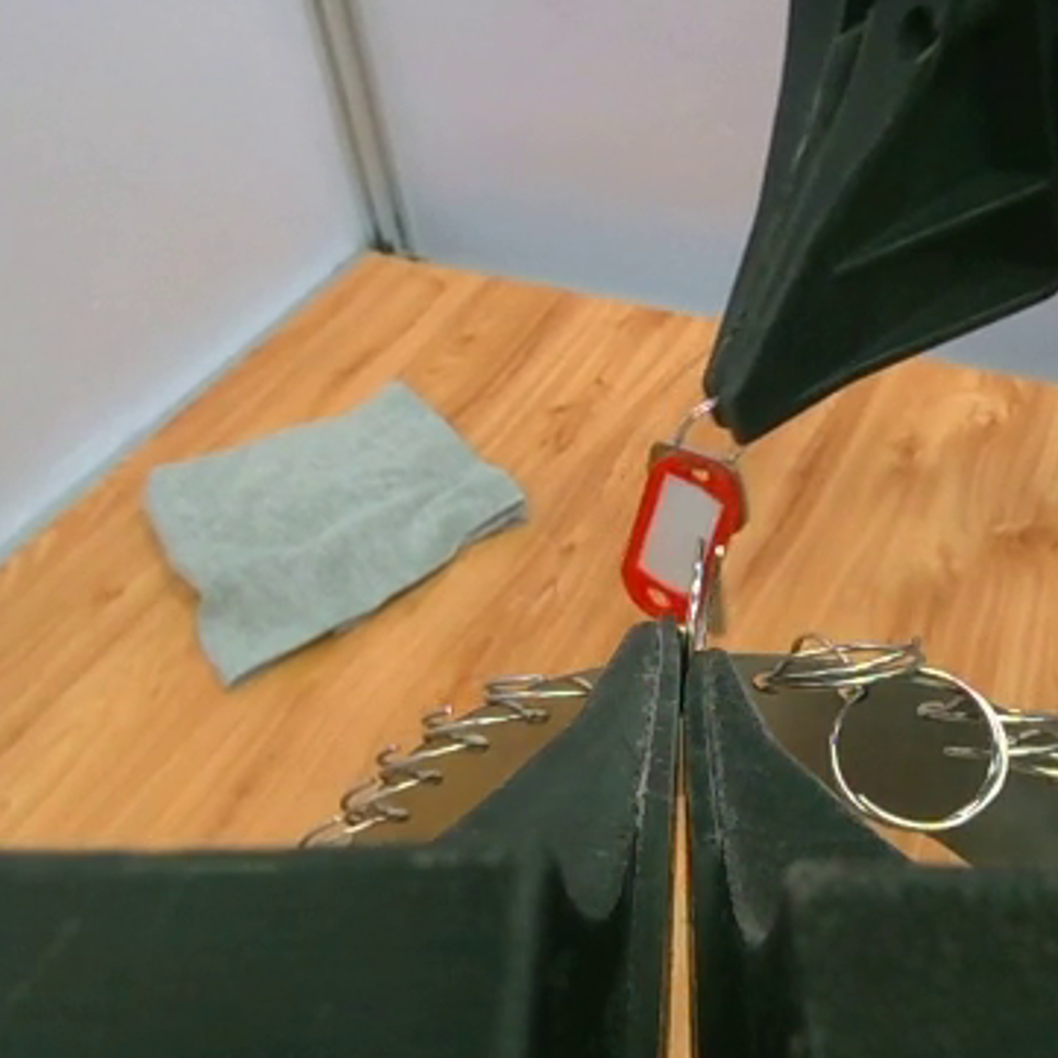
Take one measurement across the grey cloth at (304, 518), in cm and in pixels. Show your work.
Real size ≈ 18.8 cm
Endpoints: (188, 578), (460, 440)
Size in pixels = √((460 − 188)² + (578 − 440)²) = 305 px
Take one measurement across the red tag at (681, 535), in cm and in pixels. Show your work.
Real size ≈ 1.9 cm
Endpoints: (633, 522), (721, 546)
Size in pixels = √((721 − 633)² + (546 − 522)²) = 91 px
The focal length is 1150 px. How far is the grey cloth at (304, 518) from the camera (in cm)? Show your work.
Distance from the camera = focal length × real size ÷ size in pixels = 1150 × 18.8 ÷ 305 = 70.9 cm
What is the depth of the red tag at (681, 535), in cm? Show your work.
Distance from the camera = focal length × real size ÷ size in pixels = 1150 × 1.9 ÷ 91 = 24.0 cm
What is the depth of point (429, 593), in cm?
67.7
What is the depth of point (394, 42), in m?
0.905
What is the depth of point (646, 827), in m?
0.085
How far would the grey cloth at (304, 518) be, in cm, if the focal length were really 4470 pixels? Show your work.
Distance from the camera = focal length × real size ÷ size in pixels = 4470 × 18.8 ÷ 305 = 275.5 cm
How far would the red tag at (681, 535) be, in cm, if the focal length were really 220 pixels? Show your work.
Distance from the camera = focal length × real size ÷ size in pixels = 220 × 1.9 ÷ 91 = 4.6 cm
